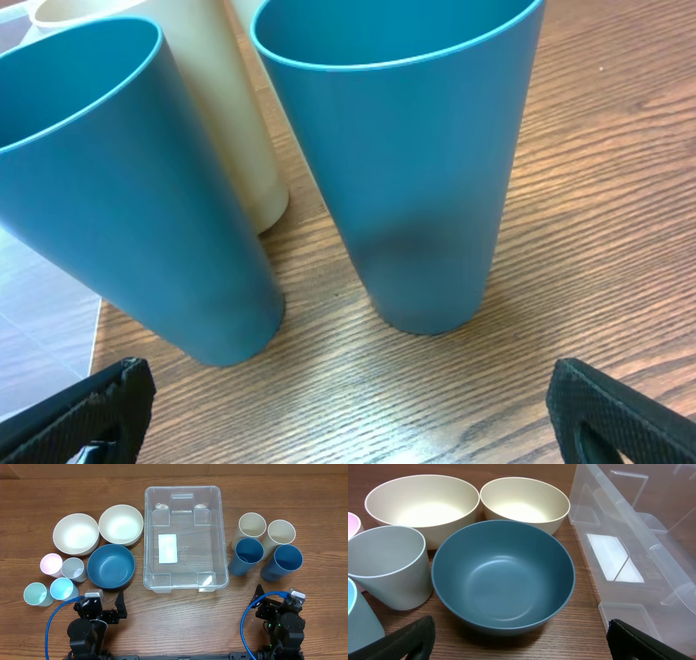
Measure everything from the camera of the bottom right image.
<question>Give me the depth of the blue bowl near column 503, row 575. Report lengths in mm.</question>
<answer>277 millimeters from the camera.</answer>
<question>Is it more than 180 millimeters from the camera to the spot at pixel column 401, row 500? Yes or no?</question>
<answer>yes</answer>
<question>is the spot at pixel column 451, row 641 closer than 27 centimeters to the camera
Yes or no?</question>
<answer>yes</answer>
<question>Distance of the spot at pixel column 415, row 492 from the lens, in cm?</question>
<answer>Roughly 33.4 centimeters from the viewpoint.</answer>
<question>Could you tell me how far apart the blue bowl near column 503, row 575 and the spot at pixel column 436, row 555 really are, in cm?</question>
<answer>Just about 10.7 centimeters.</answer>
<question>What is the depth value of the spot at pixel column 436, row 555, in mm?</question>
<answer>199 millimeters, roughly.</answer>
